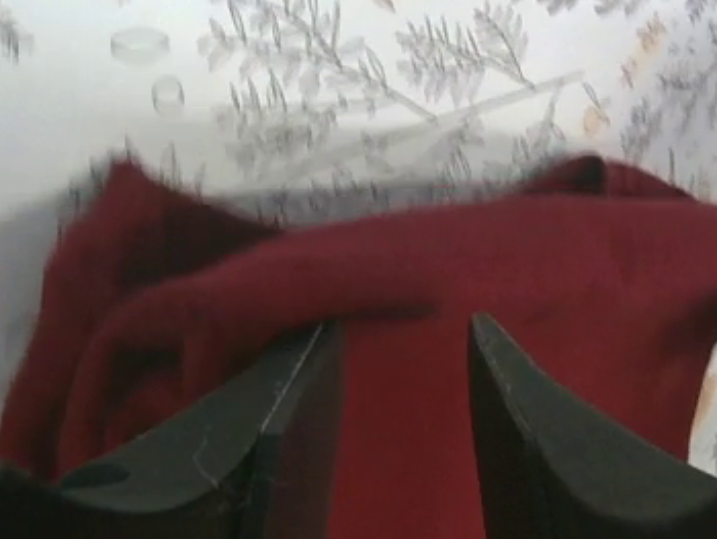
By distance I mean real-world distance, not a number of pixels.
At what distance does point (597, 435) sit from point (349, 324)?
3.60 inches

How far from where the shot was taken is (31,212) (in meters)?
0.14

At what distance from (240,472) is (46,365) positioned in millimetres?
85

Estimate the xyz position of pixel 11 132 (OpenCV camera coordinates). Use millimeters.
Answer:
(-59, -23, 139)

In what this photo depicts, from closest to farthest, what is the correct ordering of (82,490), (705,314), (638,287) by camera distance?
1. (82,490)
2. (638,287)
3. (705,314)

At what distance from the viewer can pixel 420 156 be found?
210 mm

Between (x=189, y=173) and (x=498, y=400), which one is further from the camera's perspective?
(x=189, y=173)

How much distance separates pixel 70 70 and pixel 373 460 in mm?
115

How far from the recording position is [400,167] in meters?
0.20

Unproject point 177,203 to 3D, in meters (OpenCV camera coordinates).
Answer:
(-0.035, -0.013, 0.159)

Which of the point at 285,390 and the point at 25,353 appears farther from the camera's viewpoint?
the point at 25,353

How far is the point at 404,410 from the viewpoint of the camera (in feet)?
0.67

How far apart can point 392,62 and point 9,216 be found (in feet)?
0.31

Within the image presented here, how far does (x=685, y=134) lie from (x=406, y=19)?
167mm

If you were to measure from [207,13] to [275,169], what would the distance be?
0.04 m

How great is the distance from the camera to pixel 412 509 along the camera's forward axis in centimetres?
21.8

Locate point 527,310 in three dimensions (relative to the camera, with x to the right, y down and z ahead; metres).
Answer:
(0.045, 0.011, 0.210)

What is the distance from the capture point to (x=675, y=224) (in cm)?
23.5

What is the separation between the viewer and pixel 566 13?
0.23m

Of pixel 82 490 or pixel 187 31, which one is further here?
pixel 187 31

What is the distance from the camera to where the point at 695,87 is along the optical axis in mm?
305

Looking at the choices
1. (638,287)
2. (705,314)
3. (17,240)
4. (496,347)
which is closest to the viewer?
(496,347)

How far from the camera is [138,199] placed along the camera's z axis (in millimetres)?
153
